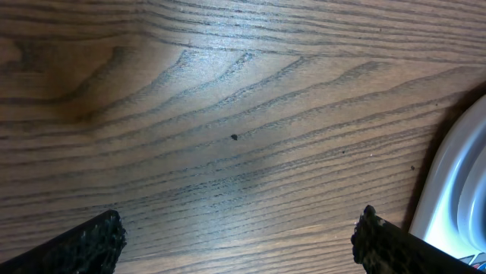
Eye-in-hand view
To be in line with the scale located at (x=449, y=218), the fingertips should slide 0.16 m right.
The distance between the camera and the scale located at (x=449, y=218) comes out to 0.19 m.
